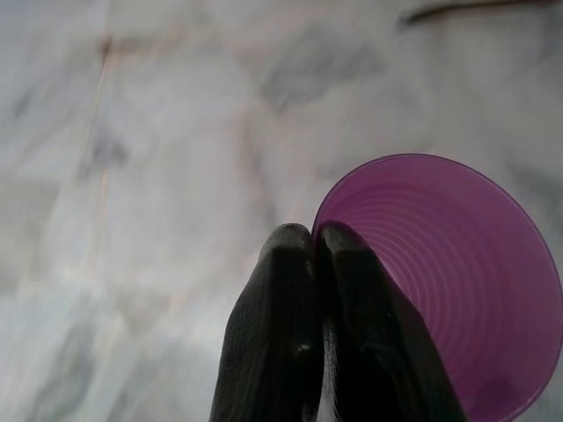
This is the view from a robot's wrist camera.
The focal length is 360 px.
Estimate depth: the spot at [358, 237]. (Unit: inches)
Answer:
3.3 inches.
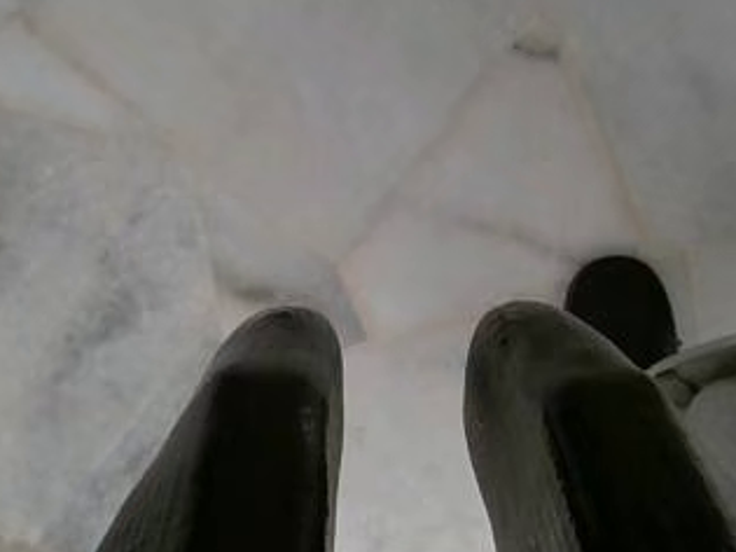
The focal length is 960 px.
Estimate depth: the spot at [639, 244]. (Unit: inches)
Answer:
26.1 inches.
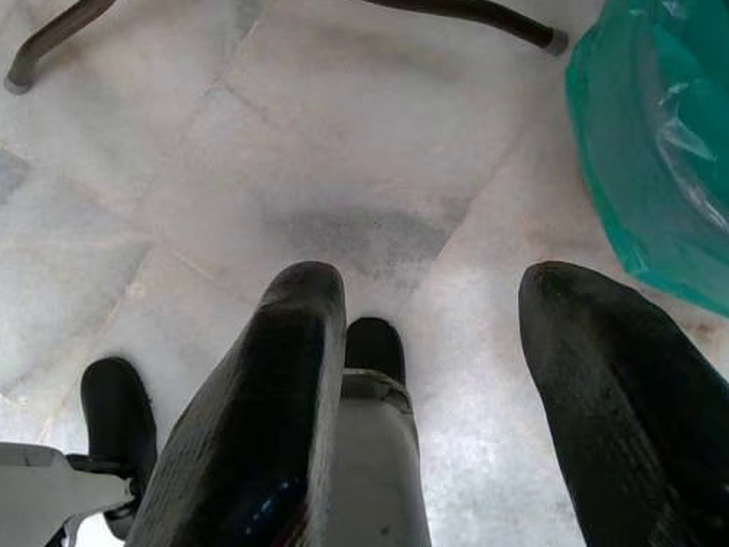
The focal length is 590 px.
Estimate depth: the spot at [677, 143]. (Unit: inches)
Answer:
14.2 inches.
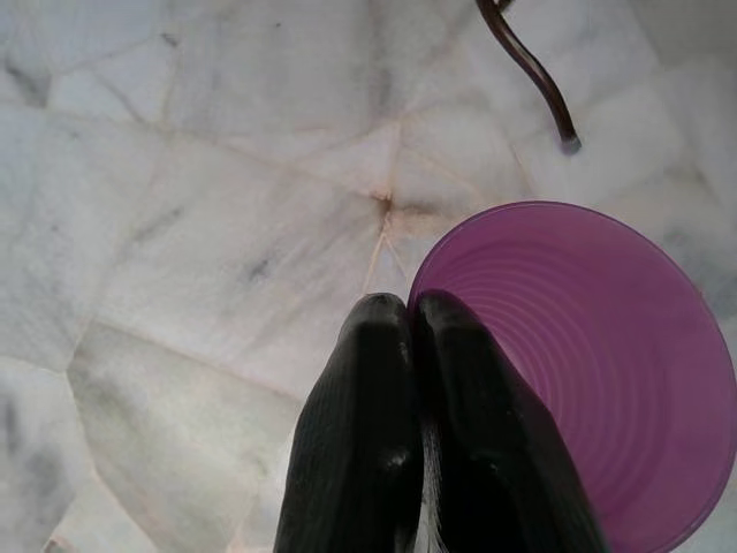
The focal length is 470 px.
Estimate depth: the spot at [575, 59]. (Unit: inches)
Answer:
32.1 inches.
